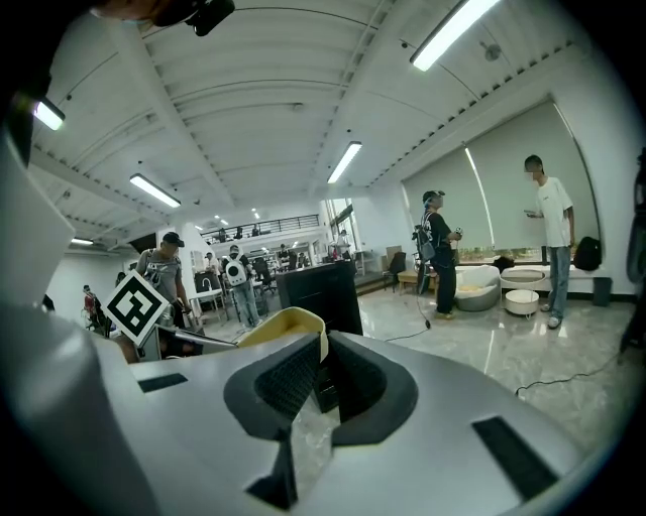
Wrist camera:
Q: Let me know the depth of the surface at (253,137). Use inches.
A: About 64.7in.
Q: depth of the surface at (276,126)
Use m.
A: I'd say 1.566m.
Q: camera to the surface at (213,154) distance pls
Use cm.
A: Maybe 166.7cm.
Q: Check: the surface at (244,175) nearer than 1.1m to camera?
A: No.
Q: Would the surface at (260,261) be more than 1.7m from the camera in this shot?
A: Yes.
